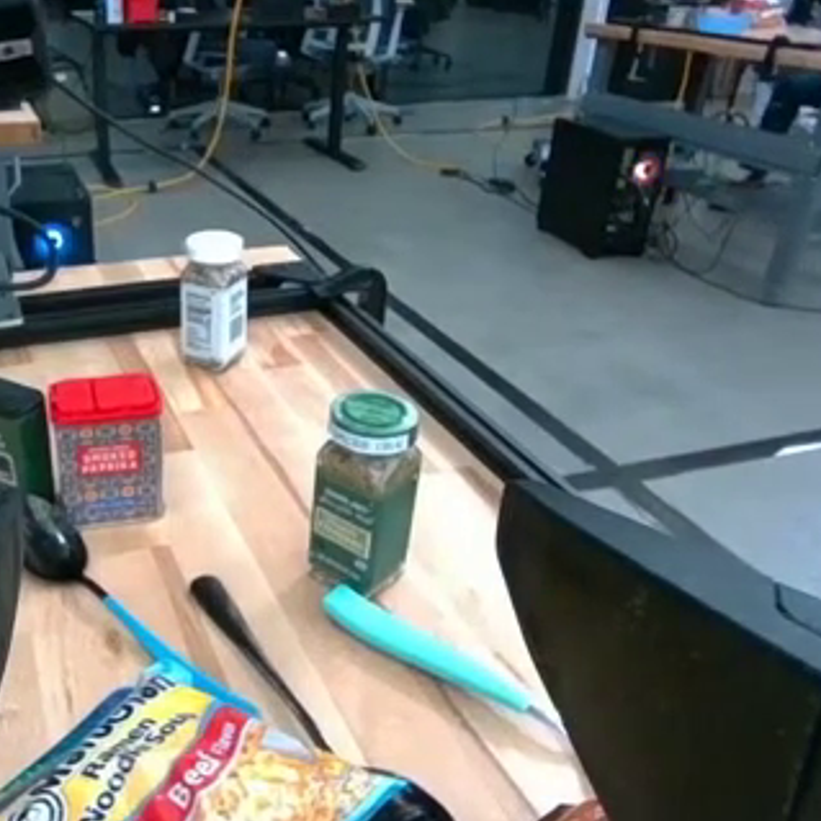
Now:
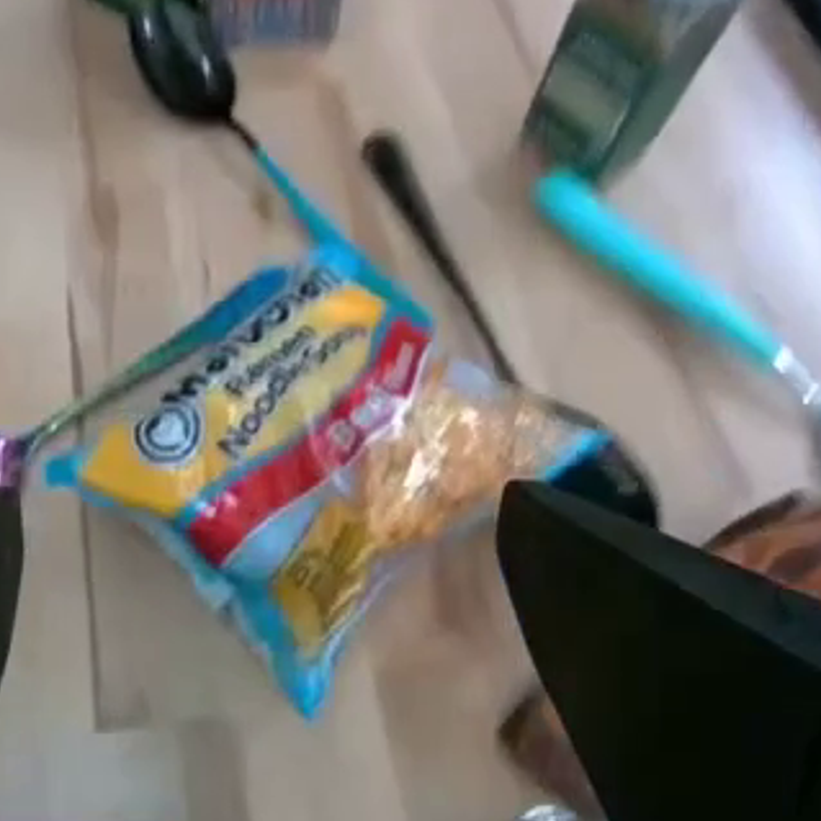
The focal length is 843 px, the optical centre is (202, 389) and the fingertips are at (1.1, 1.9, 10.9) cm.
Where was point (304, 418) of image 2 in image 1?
[149, 786]
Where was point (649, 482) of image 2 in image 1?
[446, 814]
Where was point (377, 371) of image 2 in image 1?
[204, 743]
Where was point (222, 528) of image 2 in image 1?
out of view
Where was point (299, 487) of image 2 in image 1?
out of view
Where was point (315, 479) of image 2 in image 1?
out of view
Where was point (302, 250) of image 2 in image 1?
[144, 668]
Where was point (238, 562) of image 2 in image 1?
out of view
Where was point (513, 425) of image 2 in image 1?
[322, 776]
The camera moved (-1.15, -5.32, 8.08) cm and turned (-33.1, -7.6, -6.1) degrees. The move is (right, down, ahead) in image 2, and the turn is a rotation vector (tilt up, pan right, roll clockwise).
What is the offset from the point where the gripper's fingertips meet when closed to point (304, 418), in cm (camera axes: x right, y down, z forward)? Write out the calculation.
Match in image 1: (149, 786)
Lens distortion: small
Without the rotation = (149, 786) rotated by (33.1, 7.6, 6.1) degrees = (250, 271)
Shift in y = 271 - 418 = -147 px
Pixels from centre = 271 - 389 = -118 px
Depth = (focal length * move down - pixels from centre * move ahead) / shift = (843 * (-5.32) - (-118) * 8.08) / (-147) = (-4484.76 - (-953.44)) / (-147) = -3531.32 / (-147) = 24.0 cm
Right of the camera = (x - centre x) * depth / focal length = (304 - 202) * 24.0 / 843 = 2.9 cm
Down from the camera = (y - centre y) * depth / focal length = (418 - 389) * 24.0 / 843 = 0.8 cm
From the fingertips = (right, down, depth) - fingertips = (2.9, 0.8, 24.0) - (1.1, 1.9, 10.9) = (1.8, -1.1, 13.1) cm
Between the fingers? no
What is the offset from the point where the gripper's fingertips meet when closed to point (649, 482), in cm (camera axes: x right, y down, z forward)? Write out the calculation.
Match in image 1: (446, 814)
Lens distortion: small
Without the rotation = (446, 814) rotated by (33.1, 7.6, 6.1) degrees = (521, 329)
Shift in y = 329 - 482 = -153 px
Pixels from centre = 329 - 389 = -60 px
Depth = (focal length * move down - pixels from centre * move ahead) / shift = (843 * (-5.32) - (-60) * 8.08) / (-153) = (-4484.76 - (-484.8)) / (-153) = -3999.96 / (-153) = 26.1 cm
Right of the camera: about 14.0 cm
Down from the camera: about 2.9 cm
From the fingertips = (right, down, depth) - fingertips = (14.0, 2.9, 26.1) - (1.1, 1.9, 10.9) = (12.9, 1.0, 15.2) cm
Between the fingers? no
